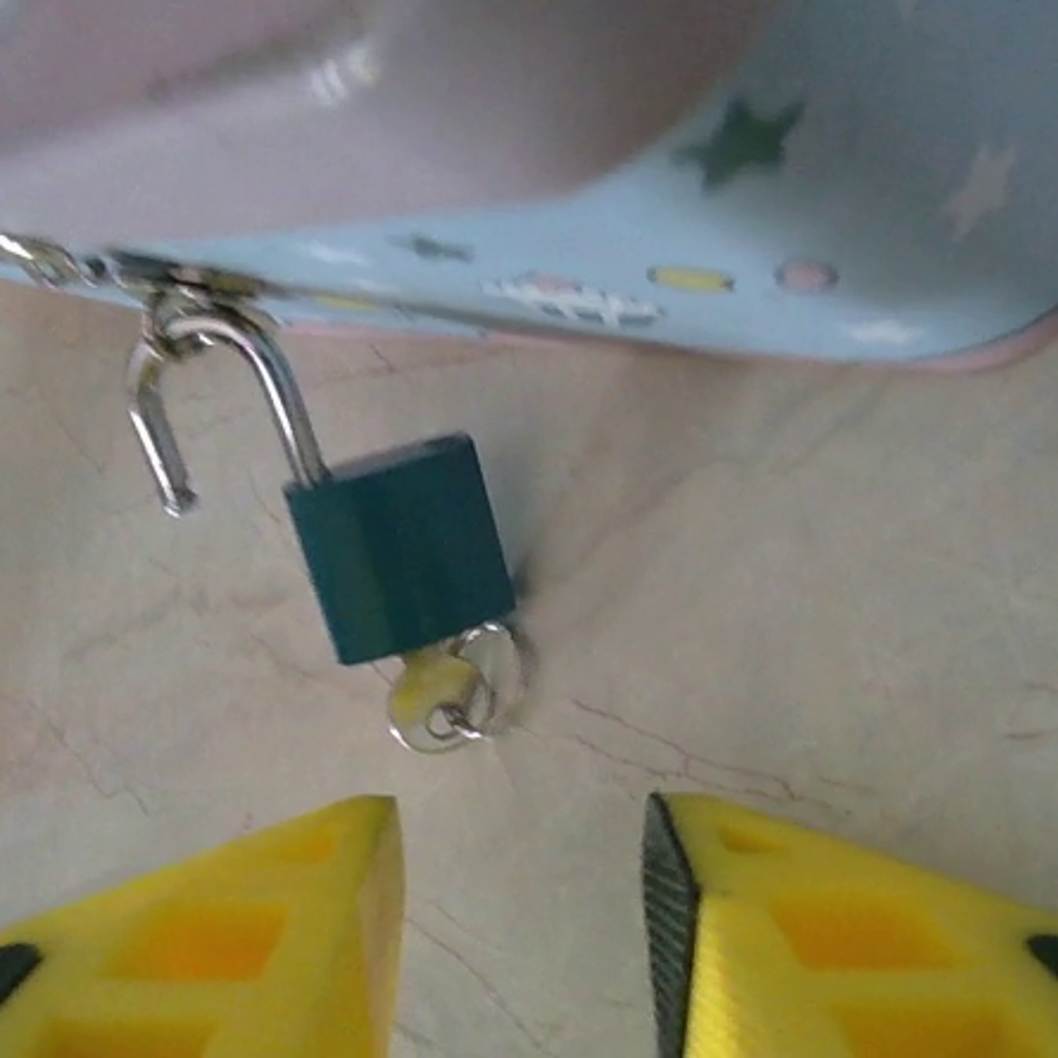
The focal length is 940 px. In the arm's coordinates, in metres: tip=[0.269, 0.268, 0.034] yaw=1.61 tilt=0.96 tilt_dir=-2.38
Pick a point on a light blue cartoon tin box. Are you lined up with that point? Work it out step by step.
Light blue cartoon tin box: at (712, 155)
Where the gripper would land if lowered vertically: (658, 817)
Offset right in the image ≈ 0.043 m
Offset up in the image ≈ 0.044 m
Image right, in the arm's axes = (cos(yaw), sin(yaw)) = (cos(1.61), sin(1.61)) = (-0.039, 0.999)
Image up, in the arm's axes = (-sin(yaw), cos(yaw)) = (-0.999, -0.039)
Move = offset right × image right + offset up × image up = 0.043 × (-0.039, 0.999) + 0.044 × (-0.999, -0.039) = (-0.046, 0.041) m
Goal = tip + move = (0.269, 0.268) + (-0.046, 0.041) = (0.223, 0.309) m
Length of the move = √((-0.046)² + 0.041²) = 0.062 m
Lined up (within 0.02 m)? 0.062 ≥ 0.02, so no
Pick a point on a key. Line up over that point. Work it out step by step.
Key: at (438, 688)
Where the gripper would land if lowered vertically: (658, 817)
Offset right in the image ≈ -0.033 m
Offset up in the image ≈ 0.015 m
Image right, in the arm's axes = (cos(yaw), sin(yaw)) = (cos(1.61), sin(1.61)) = (-0.039, 0.999)
Image up, in the arm's axes = (-sin(yaw), cos(yaw)) = (-0.999, -0.039)
Move = offset right × image right + offset up × image up = -0.033 × (-0.039, 0.999) + 0.015 × (-0.999, -0.039) = (-0.014, -0.034) m
Goal = tip + move = (0.269, 0.268) + (-0.014, -0.034) = (0.255, 0.234) m
Length of the move = √((-0.014)² + (-0.034)²) = 0.037 m
Lined up before the move (within 0.02 m)? 0.037 ≥ 0.02, so no
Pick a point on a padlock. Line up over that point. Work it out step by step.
Padlock: at (398, 545)
Where the gripper would land if lowered vertically: (658, 817)
Offset right in the image ≈ -0.024 m
Offset up in the image ≈ 0.033 m
Image right, in the arm's axes = (cos(yaw), sin(yaw)) = (cos(1.61), sin(1.61)) = (-0.039, 0.999)
Image up, in the arm's axes = (-sin(yaw), cos(yaw)) = (-0.999, -0.039)
Move = offset right × image right + offset up × image up = -0.024 × (-0.039, 0.999) + 0.033 × (-0.999, -0.039) = (-0.032, -0.025) m
Goal = tip + move = (0.269, 0.268) + (-0.032, -0.025) = (0.237, 0.243) m
Length of the move = √((-0.032)² + (-0.025)²) = 0.041 m
Lined up before the move (within 0.02 m)? 0.041 ≥ 0.02, so no
